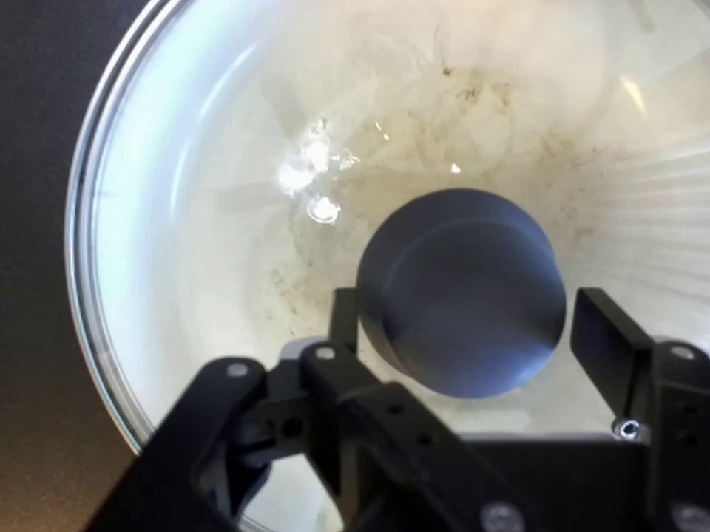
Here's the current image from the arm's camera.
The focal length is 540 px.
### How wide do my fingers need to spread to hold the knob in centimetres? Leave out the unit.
6.5

